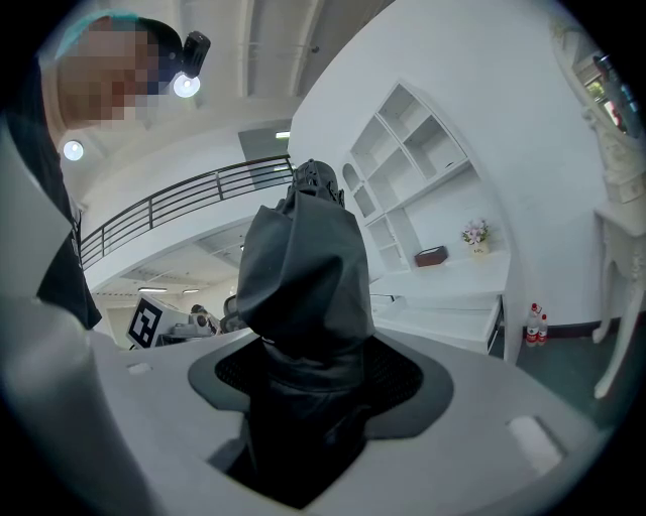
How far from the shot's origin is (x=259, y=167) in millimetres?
2809

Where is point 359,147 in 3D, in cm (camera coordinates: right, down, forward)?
(33.8, -94.6, 114.7)

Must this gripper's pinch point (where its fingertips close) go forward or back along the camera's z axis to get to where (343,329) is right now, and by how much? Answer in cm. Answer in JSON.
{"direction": "back", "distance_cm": 2.8}

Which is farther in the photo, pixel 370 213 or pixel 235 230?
pixel 235 230

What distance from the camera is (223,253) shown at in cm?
372.7

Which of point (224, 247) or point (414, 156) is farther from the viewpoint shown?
point (224, 247)

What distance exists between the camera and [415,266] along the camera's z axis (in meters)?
1.104

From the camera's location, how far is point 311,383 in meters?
0.077

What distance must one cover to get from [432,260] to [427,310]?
431 millimetres

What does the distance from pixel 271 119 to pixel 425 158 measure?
3841 millimetres

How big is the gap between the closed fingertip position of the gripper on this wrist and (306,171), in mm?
124

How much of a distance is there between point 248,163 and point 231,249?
221.9cm

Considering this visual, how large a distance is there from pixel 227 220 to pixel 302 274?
2.770 m

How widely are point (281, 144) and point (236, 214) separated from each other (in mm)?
2329

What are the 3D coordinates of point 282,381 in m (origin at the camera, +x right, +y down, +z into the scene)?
(-0.025, 0.082, 0.081)

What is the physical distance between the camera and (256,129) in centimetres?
296.8

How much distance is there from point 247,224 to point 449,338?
3446 mm

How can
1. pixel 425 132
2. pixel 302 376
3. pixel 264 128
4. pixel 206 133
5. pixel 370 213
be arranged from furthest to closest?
pixel 264 128
pixel 206 133
pixel 370 213
pixel 425 132
pixel 302 376

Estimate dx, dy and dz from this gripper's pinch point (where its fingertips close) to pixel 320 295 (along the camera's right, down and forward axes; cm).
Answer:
(0.7, -3.2, -2.9)

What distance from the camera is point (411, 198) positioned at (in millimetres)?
925

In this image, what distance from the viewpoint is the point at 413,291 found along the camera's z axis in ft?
2.437

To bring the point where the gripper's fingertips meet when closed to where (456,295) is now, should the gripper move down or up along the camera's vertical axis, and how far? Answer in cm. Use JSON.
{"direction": "down", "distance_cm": 11.2}

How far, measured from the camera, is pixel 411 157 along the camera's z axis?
2.464 feet

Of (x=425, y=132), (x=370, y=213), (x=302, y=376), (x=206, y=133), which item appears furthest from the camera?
(x=206, y=133)

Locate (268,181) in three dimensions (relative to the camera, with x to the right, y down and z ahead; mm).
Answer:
(-1053, -1503, 2828)

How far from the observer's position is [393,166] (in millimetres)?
1042
